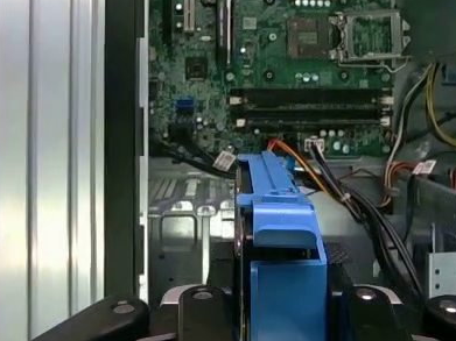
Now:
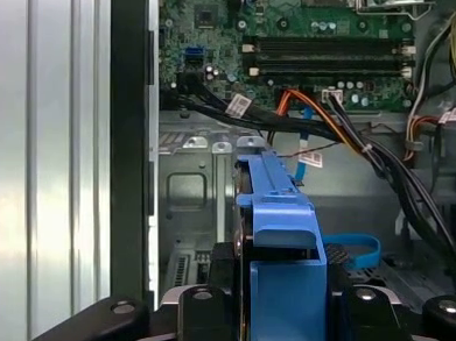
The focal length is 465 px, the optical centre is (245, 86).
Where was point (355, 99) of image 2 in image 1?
[336, 146]
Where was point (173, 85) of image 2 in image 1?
[165, 135]
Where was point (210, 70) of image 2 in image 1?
[200, 120]
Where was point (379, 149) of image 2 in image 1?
[357, 198]
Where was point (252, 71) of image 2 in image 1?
[239, 122]
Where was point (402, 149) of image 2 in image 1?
[381, 193]
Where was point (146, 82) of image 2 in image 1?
[136, 154]
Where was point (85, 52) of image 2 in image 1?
[83, 102]
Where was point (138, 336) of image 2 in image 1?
on the gripper
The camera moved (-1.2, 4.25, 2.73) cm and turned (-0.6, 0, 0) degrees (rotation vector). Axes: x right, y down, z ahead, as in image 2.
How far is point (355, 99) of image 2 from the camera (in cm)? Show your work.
Match in image 1: (336, 146)
Lens distortion: small
With the camera's turn undone = (336, 146) rotated by (0.6, 0, 0) degrees = (336, 141)
Shift in y = 141 - 99 = 42 px
Pixels from centre = 141 - 86 = 55 px
Depth = (focal length · move down - pixels from centre · move ahead) / shift = (465 · 4.25 - 55 · 2.73) / 42 = (1976.25 - 150.15) / 42 = 1826.1 / 42 = 43.5 cm
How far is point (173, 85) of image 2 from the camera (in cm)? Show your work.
Match in image 1: (165, 135)
Lens distortion: small
With the camera's turn undone = (165, 135) rotated by (0.6, 0, 0) degrees = (165, 130)
Shift in y = 130 - 85 = 45 px
Pixels from centre = 130 - 86 = 44 px
Depth = (focal length · move down - pixels from centre · move ahead) / shift = (465 · 4.25 - 44 · 2.73) / 45 = (1976.25 - 120.12) / 45 = 1856.13 / 45 = 41.2 cm
